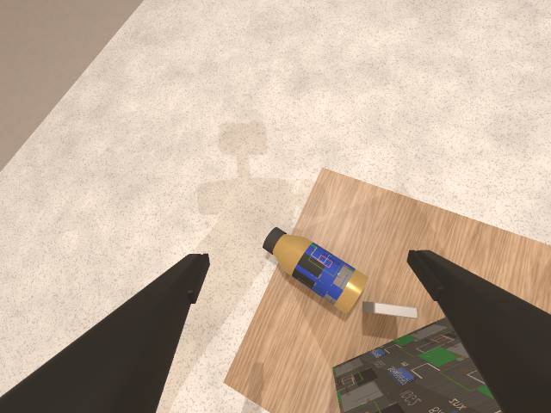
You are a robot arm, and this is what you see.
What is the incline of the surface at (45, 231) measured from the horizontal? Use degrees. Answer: 0
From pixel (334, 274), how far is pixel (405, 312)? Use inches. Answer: 2.8
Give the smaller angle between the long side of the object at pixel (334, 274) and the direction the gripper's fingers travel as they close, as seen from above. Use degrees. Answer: 35
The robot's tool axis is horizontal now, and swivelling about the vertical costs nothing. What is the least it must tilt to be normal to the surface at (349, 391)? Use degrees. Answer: 0
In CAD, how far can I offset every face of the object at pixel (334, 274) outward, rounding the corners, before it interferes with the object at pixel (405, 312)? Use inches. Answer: 0.4
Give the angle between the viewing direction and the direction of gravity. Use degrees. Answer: 21
